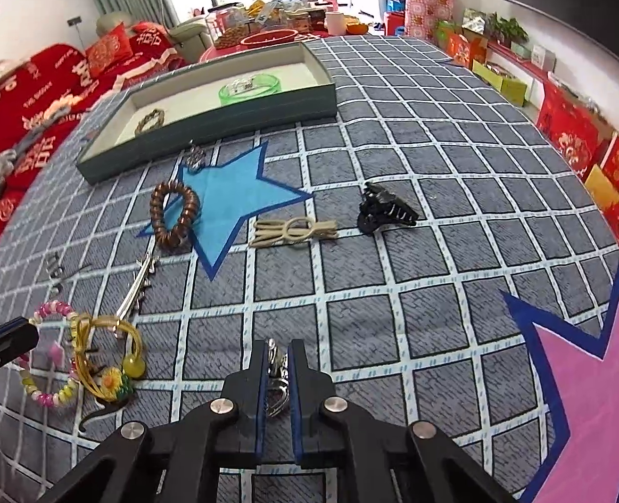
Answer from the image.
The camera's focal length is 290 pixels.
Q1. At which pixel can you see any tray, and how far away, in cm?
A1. (207, 118), 24.0 centimetres

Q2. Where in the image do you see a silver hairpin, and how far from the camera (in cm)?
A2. (139, 285), 16.5 centimetres

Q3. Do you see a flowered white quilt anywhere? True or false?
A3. False

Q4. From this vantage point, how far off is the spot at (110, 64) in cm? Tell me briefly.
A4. About 143.2 centimetres.

